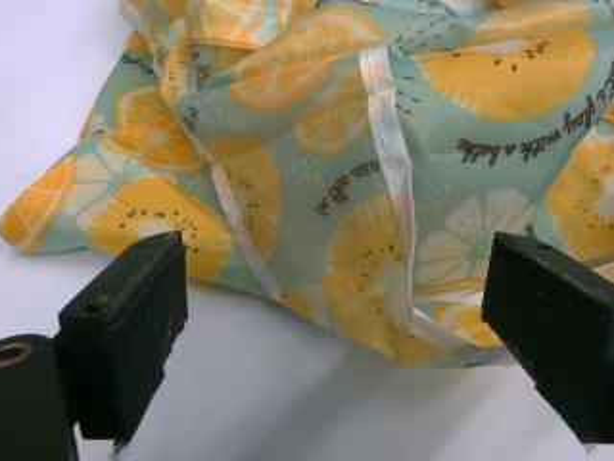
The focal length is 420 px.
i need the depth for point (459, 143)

111 millimeters

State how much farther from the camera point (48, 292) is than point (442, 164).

38 millimeters

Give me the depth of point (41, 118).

189 millimeters

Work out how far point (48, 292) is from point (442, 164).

141 millimeters

